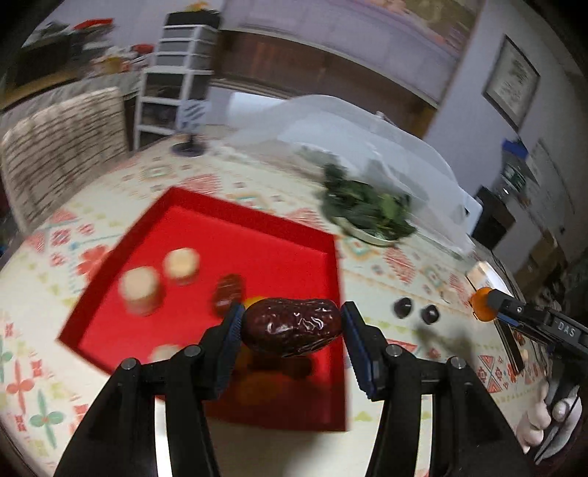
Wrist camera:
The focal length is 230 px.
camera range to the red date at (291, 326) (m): 0.097
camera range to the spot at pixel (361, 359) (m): 0.075
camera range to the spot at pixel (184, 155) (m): 0.398
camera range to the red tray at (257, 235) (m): 0.295
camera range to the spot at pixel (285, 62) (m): 1.140
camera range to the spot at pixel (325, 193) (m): 0.390
